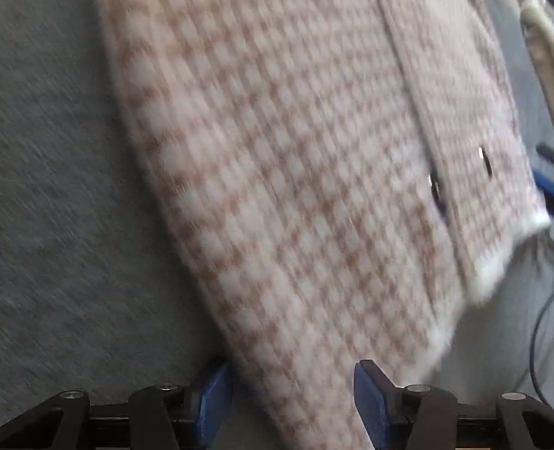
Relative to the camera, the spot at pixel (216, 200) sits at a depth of 13.4 centimeters.
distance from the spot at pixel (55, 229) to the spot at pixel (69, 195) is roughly 1.2 centimeters
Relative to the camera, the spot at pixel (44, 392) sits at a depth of 10.8 centimeters.
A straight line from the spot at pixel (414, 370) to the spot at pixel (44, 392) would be 16.1 centimeters long.
